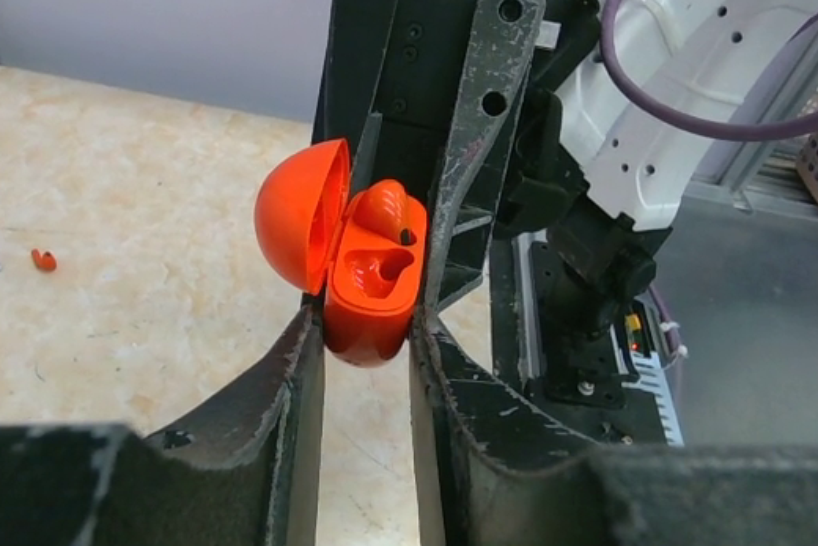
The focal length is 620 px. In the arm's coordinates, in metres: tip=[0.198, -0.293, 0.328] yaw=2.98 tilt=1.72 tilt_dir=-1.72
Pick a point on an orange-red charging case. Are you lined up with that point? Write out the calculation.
Orange-red charging case: pixel (359, 249)
Going straight down, the gripper lands at: (369, 322)
Gap right in the picture ≈ -0.004 m
Gap up in the picture ≈ 0.004 m
Picture right, in the arm's axes = (cos(yaw), sin(yaw)) = (cos(2.98), sin(2.98)) = (-0.987, 0.161)
Picture up, in the arm's axes = (-sin(yaw), cos(yaw)) = (-0.161, -0.987)
Move = gap right · picture right + gap up · picture up = -0.004 · (-0.987, 0.161) + 0.004 · (-0.161, -0.987) = (0.003, -0.005) m
Target = tip + move = (0.198, -0.293) + (0.003, -0.005) = (0.201, -0.298) m
Distance to move = √(0.003² + (-0.005)²) = 0.006 m
Lined up (within 0.02 m)? 0.006 < 0.02, so yes
